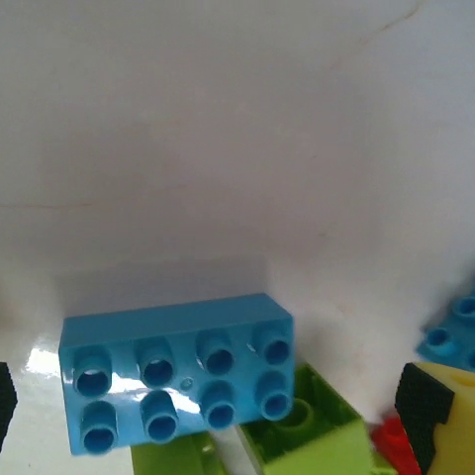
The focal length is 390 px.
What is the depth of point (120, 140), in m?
0.107
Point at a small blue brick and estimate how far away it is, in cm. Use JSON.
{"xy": [156, 375], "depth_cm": 10.1}
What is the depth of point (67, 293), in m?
0.112
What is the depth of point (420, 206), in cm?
13.6
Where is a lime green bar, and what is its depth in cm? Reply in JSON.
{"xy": [191, 454], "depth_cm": 10.9}
